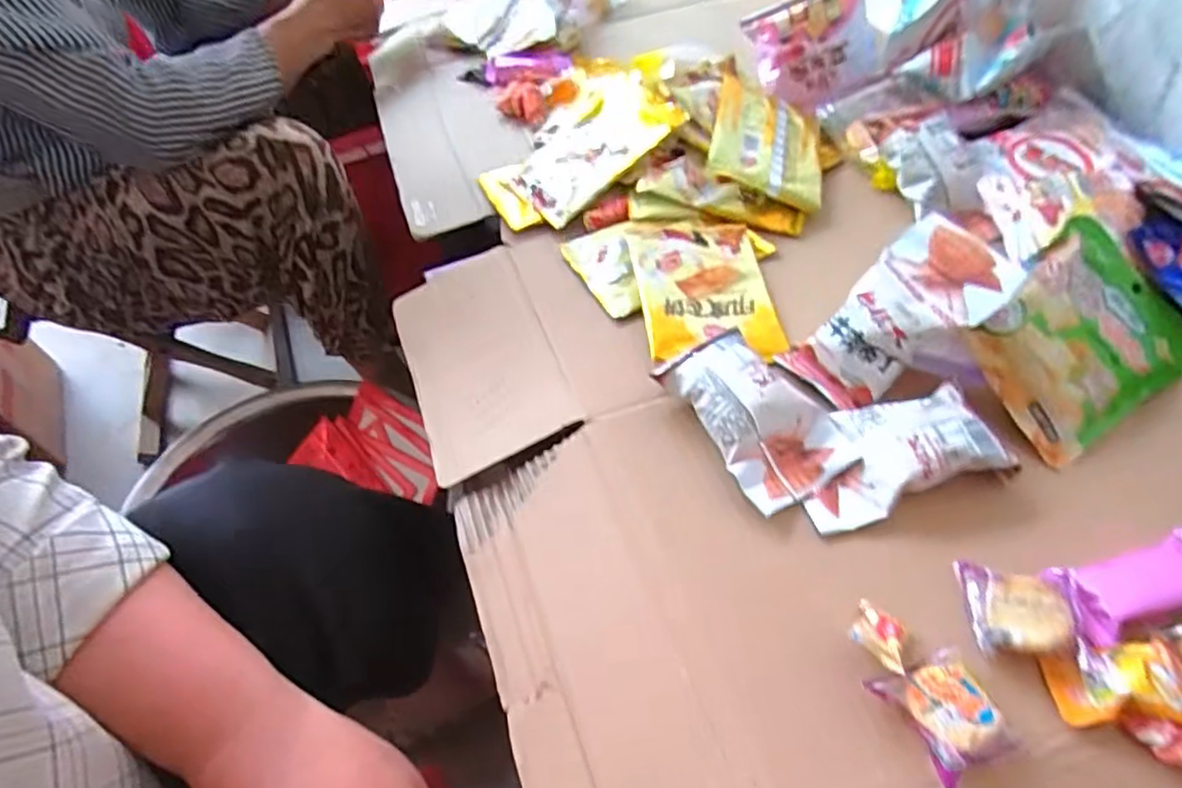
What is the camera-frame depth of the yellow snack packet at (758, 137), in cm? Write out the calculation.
Opposite edges: (726, 75), (813, 213)
Actual size across the view: about 14.5 cm
Size in pixels = sqrt((813 - 726)^2 + (213 - 75)^2) = 163 px
Focal length: about 630 px
Distance from the camera = focal length * actual size / size in pixels = 630 * 14.5 / 163 = 56.0 cm
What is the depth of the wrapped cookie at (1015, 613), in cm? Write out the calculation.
Opposite edges: (966, 608), (1071, 608)
Actual size across the view: about 5.7 cm
Size in pixels = 1071 - 966 = 105 px
Distance from the camera = focal length * actual size / size in pixels = 630 * 5.7 / 105 = 34.2 cm
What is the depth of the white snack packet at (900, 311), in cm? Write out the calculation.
Opposite edges: (830, 403), (991, 246)
Actual size across the view: about 14.7 cm
Size in pixels = sqrt((991 - 830)^2 + (403 - 246)^2) = 225 px
Distance from the camera = focal length * actual size / size in pixels = 630 * 14.7 / 225 = 41.2 cm
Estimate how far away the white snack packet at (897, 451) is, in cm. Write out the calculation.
Opposite edges: (802, 506), (993, 431)
Actual size across the view: about 12.7 cm
Size in pixels = sqrt((993 - 802)^2 + (506 - 431)^2) = 205 px
Distance from the camera = focal length * actual size / size in pixels = 630 * 12.7 / 205 = 39.0 cm
